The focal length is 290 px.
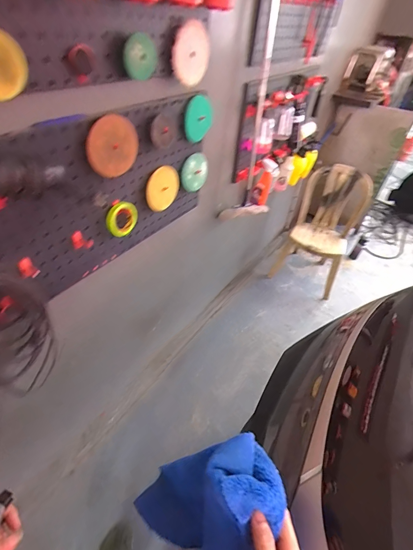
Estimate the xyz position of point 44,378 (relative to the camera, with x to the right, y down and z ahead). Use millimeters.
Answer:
(-446, 284, 810)

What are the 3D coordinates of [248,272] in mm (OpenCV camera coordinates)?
(314, -19, 2186)

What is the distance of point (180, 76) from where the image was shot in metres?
0.828

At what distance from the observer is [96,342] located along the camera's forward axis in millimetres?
1100

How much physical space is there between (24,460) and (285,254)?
1836 millimetres

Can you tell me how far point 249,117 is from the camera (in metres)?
1.288

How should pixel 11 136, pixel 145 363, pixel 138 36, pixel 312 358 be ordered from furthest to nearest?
pixel 145 363 → pixel 312 358 → pixel 138 36 → pixel 11 136

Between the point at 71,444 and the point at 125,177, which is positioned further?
the point at 71,444

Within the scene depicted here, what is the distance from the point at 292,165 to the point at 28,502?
2.041 metres

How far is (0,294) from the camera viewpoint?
0.679 m

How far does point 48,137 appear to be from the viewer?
2.006 ft

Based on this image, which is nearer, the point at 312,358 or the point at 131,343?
the point at 312,358

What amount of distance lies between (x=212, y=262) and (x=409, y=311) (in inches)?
39.02

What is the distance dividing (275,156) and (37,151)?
1327 mm

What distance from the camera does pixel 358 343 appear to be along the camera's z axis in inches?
29.85

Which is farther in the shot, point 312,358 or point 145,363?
point 145,363

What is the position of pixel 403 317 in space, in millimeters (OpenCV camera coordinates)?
(569, 123, 849)

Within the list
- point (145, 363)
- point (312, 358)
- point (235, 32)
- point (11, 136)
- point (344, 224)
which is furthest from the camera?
point (344, 224)

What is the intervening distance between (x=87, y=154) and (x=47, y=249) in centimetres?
25.6

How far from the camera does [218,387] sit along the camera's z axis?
1.587 meters

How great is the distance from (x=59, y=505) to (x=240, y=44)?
6.179 feet

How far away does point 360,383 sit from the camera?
73.9cm

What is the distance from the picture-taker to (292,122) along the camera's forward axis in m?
1.494
